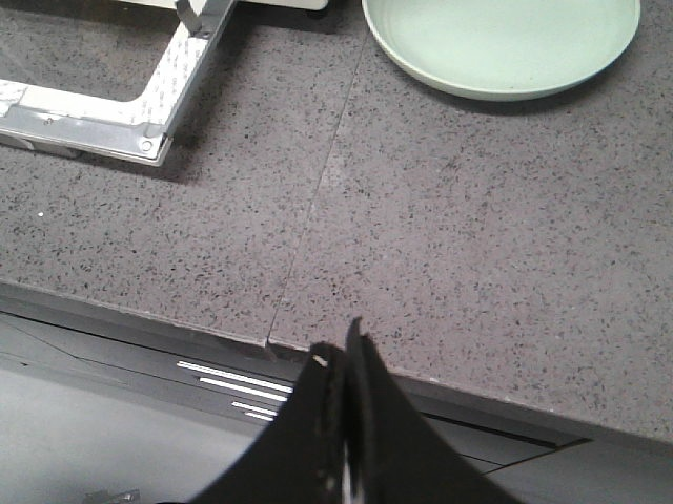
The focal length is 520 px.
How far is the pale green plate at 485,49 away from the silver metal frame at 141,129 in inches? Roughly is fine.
10 in
